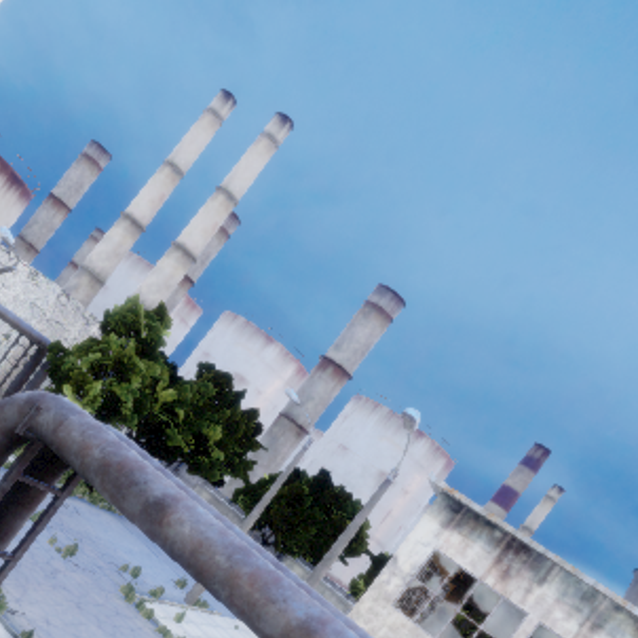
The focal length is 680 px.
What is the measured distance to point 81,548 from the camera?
76.5 feet

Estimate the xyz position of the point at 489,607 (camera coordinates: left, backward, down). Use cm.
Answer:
(-929, -3626, 1595)

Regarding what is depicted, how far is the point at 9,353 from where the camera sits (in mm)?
34555

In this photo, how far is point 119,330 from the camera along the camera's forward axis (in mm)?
32433

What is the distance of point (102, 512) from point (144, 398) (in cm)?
626

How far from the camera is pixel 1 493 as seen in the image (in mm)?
7087

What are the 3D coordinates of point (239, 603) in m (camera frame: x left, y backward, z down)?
(0.70, -5.63, 2.54)

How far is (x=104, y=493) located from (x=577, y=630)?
20280 millimetres

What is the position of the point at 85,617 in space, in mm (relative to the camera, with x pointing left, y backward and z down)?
(6514, -17026, 8326)

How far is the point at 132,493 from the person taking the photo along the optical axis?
6366mm

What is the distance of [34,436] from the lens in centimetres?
717

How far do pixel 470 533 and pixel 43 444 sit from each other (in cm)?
1965

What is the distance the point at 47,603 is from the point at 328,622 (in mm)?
13767

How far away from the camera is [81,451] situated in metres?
6.74

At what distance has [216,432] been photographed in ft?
117
